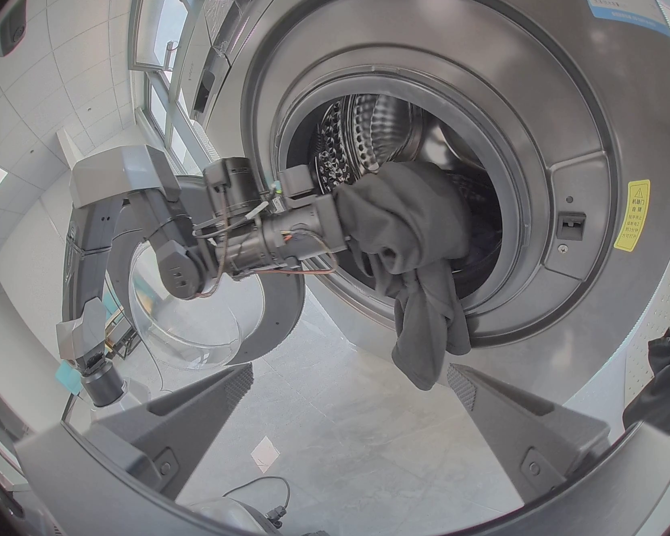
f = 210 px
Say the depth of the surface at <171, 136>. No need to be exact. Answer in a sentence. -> I'd estimate 89 inches.
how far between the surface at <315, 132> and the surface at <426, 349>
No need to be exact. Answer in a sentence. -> It comes to 13 inches.
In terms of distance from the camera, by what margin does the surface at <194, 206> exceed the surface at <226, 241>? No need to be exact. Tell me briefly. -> 4 inches behind.
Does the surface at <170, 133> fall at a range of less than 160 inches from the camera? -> Yes
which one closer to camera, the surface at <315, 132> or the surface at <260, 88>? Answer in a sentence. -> That's the surface at <260, 88>.
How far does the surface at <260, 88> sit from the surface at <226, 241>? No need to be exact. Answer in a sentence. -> My estimate is 7 inches.
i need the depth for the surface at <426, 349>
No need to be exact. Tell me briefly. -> About 9 inches from the camera.
